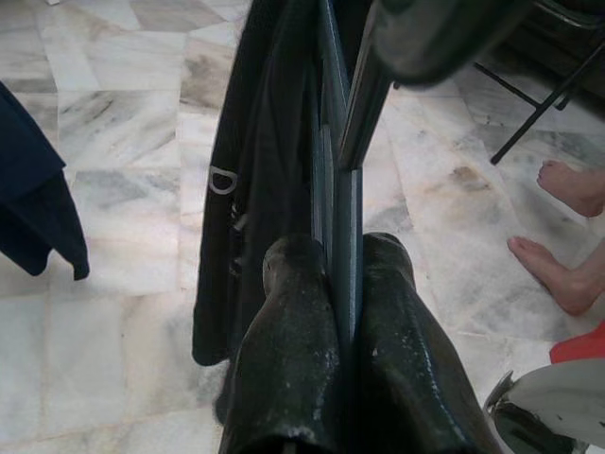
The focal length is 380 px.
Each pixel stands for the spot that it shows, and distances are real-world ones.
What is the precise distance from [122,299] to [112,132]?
502mm

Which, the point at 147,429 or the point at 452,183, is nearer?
the point at 147,429

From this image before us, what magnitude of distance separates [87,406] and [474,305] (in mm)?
858

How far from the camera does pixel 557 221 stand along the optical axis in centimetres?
108.0

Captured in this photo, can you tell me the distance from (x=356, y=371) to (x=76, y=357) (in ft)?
2.834

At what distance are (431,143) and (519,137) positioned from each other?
250 mm

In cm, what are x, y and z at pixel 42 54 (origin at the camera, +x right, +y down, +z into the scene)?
(-82.5, -55.9, 118.9)

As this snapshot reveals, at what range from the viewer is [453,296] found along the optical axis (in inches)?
36.13

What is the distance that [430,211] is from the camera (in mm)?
1040

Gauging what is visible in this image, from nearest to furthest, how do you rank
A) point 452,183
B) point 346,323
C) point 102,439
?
point 346,323 → point 102,439 → point 452,183

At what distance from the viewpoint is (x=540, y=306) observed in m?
0.929

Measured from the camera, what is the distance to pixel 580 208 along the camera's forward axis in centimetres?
95.7

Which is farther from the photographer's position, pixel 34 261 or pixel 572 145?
pixel 572 145

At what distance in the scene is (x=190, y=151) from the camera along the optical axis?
1046 millimetres

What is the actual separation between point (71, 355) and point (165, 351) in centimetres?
18.3

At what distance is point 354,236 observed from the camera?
73mm

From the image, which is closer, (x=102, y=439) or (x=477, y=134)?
(x=102, y=439)

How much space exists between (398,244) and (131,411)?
79.8 centimetres

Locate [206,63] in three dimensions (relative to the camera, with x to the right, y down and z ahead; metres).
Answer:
(-0.318, -0.551, 1.245)

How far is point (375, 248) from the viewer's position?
0.079m

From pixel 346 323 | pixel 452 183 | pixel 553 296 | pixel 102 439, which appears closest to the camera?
pixel 346 323

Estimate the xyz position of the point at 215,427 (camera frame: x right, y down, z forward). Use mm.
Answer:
(-168, 377, 726)

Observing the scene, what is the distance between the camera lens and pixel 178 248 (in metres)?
0.896
